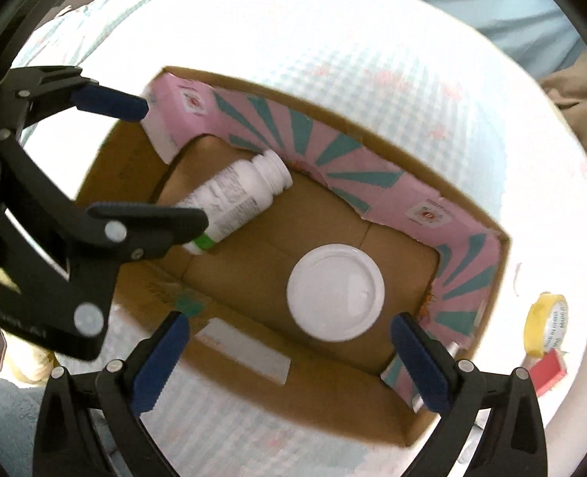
[INFO] distance the white pill bottle @ column 238, row 199 to the surface at column 235, row 299 (centimeters): 9
[INFO] the surface at column 329, row 365 distance from viewpoint (centimeters): 18
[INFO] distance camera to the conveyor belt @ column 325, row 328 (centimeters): Can't see any conveyor belt
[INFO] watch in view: No
